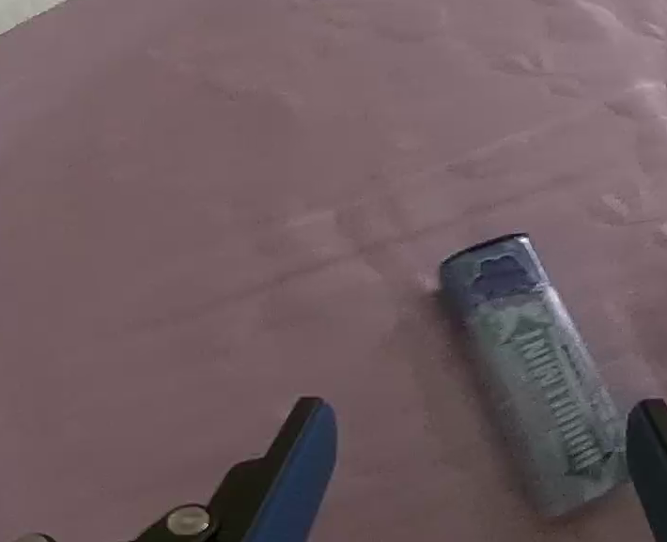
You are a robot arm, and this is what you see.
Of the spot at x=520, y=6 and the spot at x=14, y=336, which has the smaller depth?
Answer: spot at x=14, y=336
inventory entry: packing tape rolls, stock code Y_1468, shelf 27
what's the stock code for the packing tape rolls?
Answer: the stock code is Y_1468.
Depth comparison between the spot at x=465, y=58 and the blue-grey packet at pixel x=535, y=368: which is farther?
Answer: spot at x=465, y=58
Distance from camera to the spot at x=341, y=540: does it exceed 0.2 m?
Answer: no
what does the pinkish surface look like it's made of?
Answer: it looks like some kind of soft, wrinkled fabric.
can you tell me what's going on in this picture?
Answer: a gripper with dark fingers is reaching in over a creased, dusky pink surface. there's a blue-grey packet with lettering on it lying near the finger on the right. the rest of the surface is pretty much bare.
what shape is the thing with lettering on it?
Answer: it's a long rectangle, a bit like a bar.
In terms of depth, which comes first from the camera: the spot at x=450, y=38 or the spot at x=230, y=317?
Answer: spot at x=230, y=317
